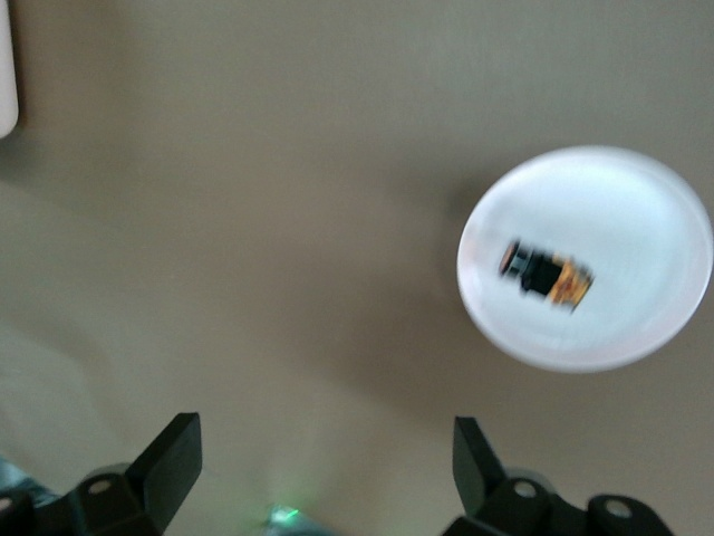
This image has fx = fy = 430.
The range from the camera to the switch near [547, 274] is 34.2 cm.
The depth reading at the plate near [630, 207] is 32.8 cm.
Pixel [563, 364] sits 37.4 cm from the camera.
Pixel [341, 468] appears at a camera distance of 51.6 cm.
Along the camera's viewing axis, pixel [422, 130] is 36.6 cm out.
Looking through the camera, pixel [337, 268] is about 43.4 cm away.
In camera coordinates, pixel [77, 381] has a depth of 63.2 cm.
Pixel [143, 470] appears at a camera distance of 11.4 cm.
